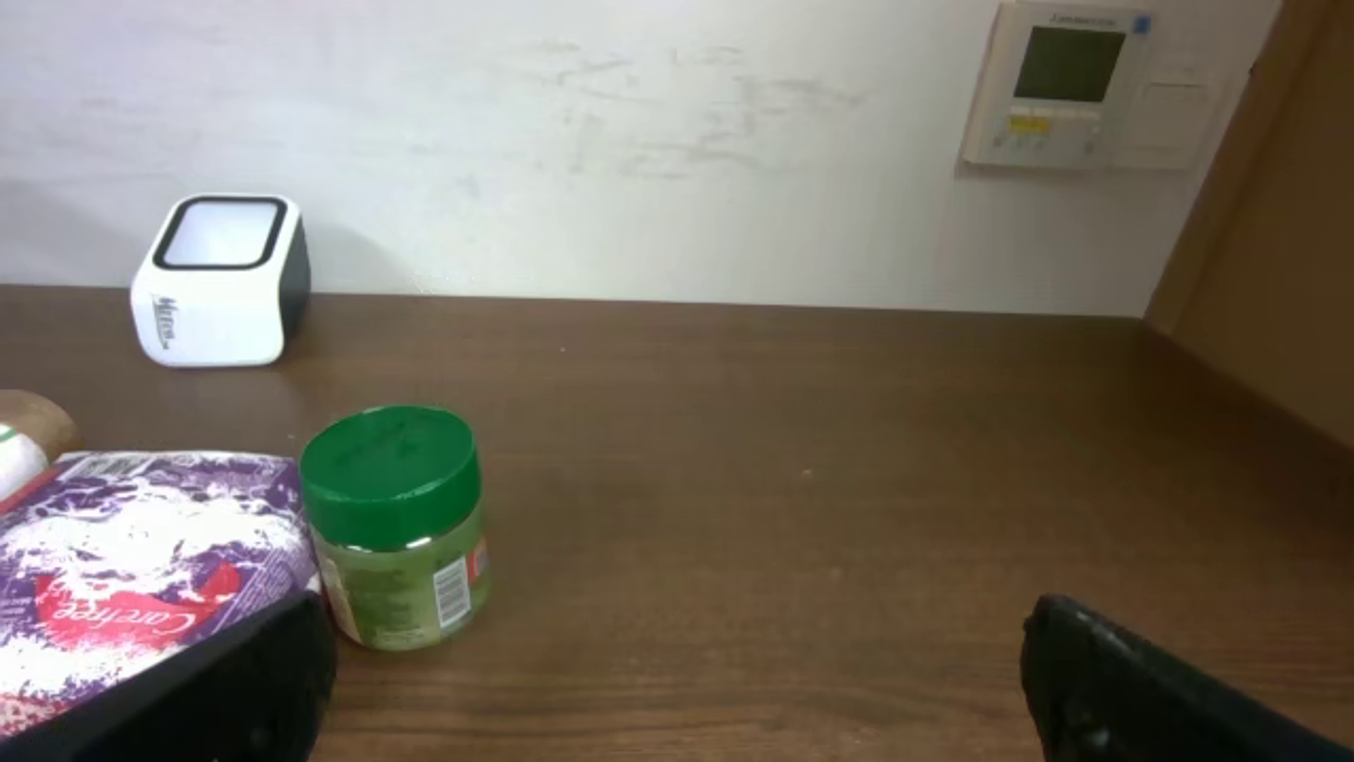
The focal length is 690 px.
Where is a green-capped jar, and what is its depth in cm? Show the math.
Location: (392, 462)
Edges: (379, 410), (418, 645)
Size in pixels = sqrt((418 - 379)**2 + (645 - 410)**2) = 238 px
Real size ~ 9.9 cm
Depth = focal length * real size / size in pixels = 690 * 9.9 / 238 = 28.7 cm
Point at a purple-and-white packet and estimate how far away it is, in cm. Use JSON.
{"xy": [153, 538], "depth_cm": 24.9}
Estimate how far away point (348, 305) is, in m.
0.58
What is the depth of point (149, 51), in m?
0.50
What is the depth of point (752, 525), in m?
0.37
